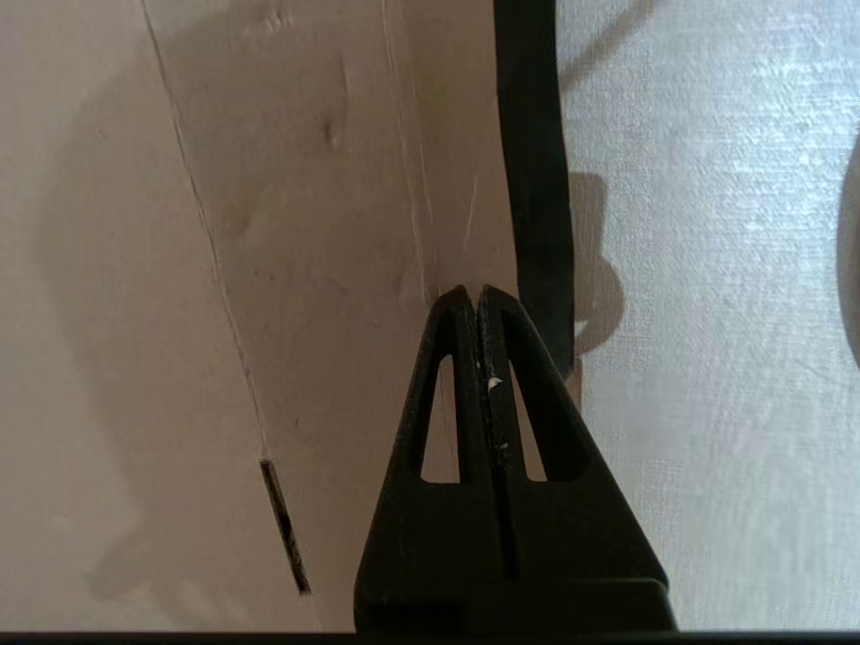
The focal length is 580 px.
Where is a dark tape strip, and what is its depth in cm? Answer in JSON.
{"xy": [535, 180], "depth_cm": 19.9}
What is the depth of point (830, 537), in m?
0.239
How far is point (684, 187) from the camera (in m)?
0.203
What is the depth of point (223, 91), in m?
0.202
